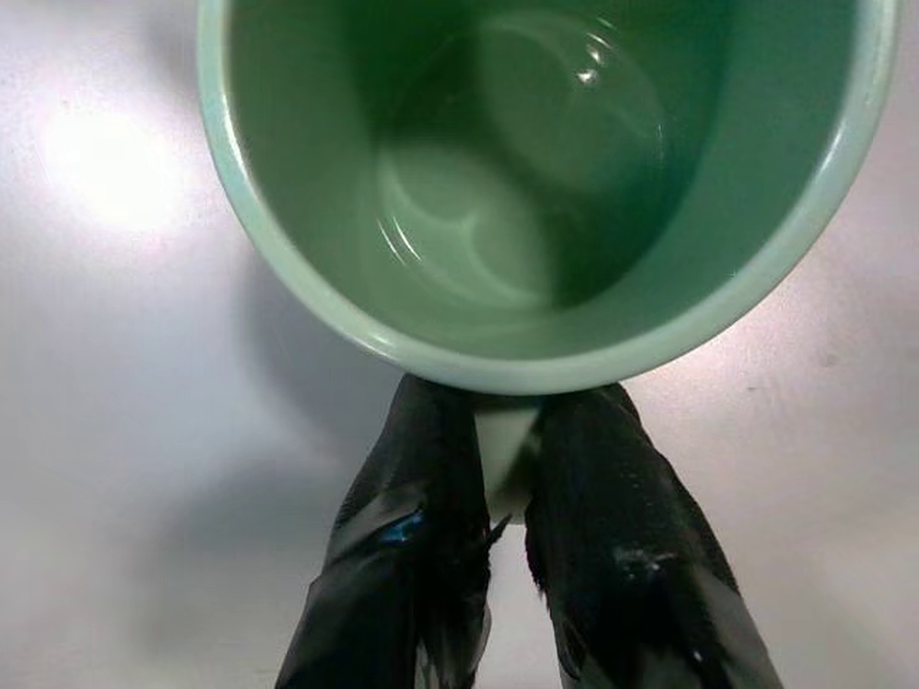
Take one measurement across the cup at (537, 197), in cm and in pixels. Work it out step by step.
True size ≈ 6.7 cm
Opposite edges: (229, 197), (842, 197)
Size in the image = 842 - 229 = 613 px
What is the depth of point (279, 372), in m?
0.16
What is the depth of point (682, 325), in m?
0.06
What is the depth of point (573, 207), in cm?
12.2
